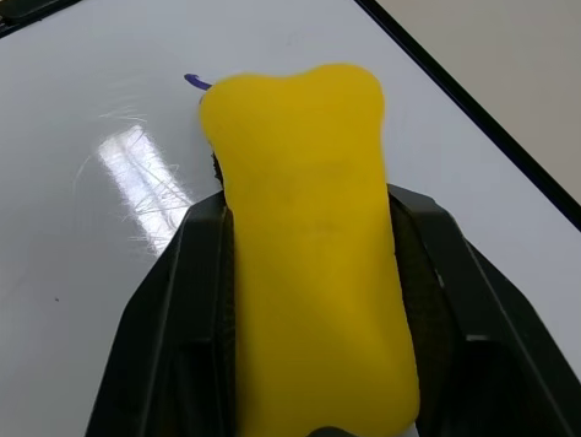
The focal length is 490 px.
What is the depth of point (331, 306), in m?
0.08
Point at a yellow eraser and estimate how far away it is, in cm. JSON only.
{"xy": [322, 341], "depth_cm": 7.5}
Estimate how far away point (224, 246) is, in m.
0.08
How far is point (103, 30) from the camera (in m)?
0.12
